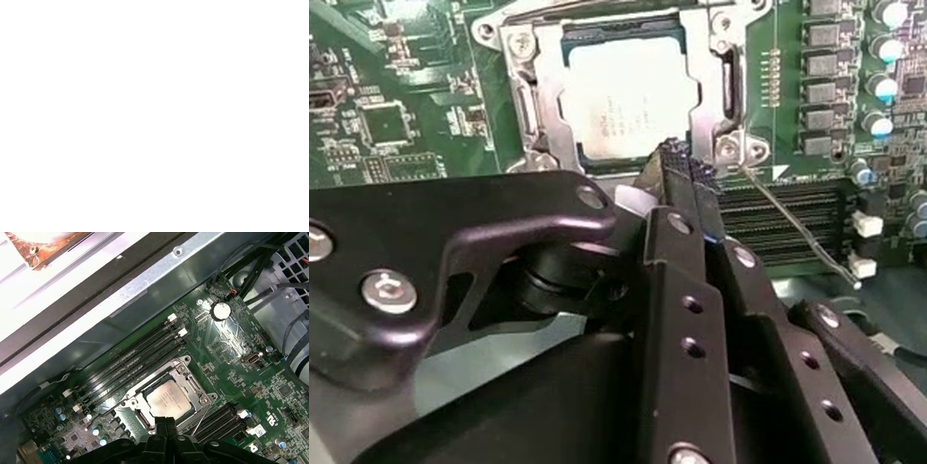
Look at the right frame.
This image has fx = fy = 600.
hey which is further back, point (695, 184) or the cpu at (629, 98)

the cpu at (629, 98)

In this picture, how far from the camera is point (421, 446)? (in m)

around 0.061 meters

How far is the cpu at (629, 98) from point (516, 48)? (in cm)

around 4.2 centimeters

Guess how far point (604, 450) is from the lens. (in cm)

around 7.0 centimeters

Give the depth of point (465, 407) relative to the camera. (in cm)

around 6.8 centimeters

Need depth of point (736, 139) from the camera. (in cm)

around 22.2 centimeters

